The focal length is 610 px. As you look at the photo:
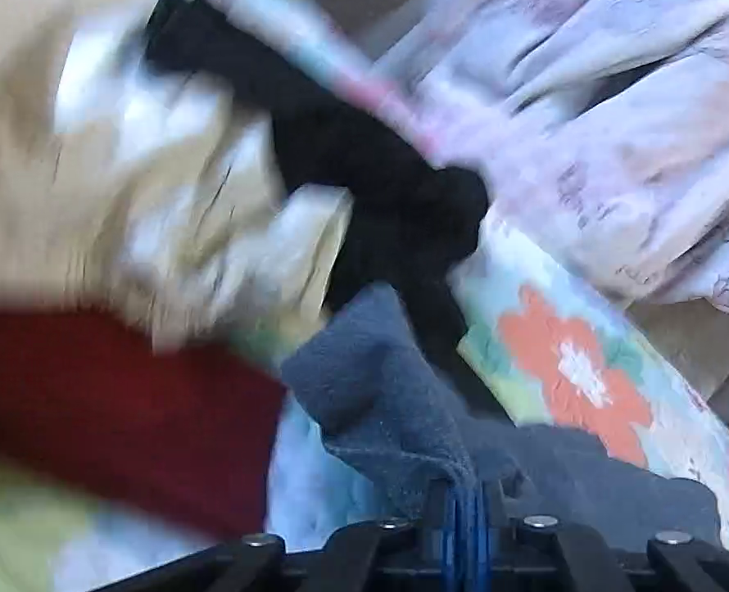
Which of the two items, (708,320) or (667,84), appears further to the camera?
(708,320)

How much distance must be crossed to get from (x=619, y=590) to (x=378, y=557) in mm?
39

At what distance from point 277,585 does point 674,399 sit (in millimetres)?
583

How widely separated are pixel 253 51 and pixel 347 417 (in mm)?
163

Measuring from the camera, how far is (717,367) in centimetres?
83.6

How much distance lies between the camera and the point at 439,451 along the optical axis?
0.507 ft

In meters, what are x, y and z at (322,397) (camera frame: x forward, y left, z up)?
(0.184, 0.013, -0.030)

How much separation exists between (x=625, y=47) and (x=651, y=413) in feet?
1.405

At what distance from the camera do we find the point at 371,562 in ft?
0.281

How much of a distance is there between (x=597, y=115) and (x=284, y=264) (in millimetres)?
527

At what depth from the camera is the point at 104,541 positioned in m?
0.152

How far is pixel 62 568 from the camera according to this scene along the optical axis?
0.452 feet

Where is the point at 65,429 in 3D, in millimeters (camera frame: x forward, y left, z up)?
(161, 89, -36)

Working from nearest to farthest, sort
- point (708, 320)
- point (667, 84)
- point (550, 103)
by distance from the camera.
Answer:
point (667, 84)
point (550, 103)
point (708, 320)

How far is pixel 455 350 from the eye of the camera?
13.33 inches

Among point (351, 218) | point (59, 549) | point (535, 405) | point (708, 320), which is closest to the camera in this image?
point (59, 549)

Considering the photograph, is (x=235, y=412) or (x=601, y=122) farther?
(x=601, y=122)

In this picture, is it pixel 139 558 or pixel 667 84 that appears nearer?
pixel 139 558

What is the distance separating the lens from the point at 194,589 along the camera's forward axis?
8.0 centimetres

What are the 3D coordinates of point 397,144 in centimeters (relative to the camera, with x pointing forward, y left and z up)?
(36.0, -1.8, 9.1)

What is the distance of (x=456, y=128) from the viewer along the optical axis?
596mm

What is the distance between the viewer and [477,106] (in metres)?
0.601
